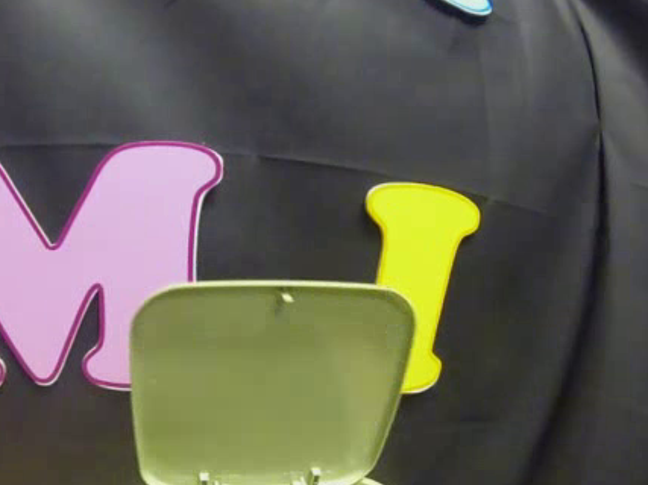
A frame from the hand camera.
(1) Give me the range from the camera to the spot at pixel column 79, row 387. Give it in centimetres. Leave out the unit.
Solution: 46.8
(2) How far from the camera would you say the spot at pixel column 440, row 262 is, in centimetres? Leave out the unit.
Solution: 61.5
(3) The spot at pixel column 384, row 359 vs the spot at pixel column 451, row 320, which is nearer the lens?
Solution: spot at pixel column 384, row 359
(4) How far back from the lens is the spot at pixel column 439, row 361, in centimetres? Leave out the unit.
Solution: 63.9
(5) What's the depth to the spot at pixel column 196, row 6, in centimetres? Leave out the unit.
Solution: 49.5
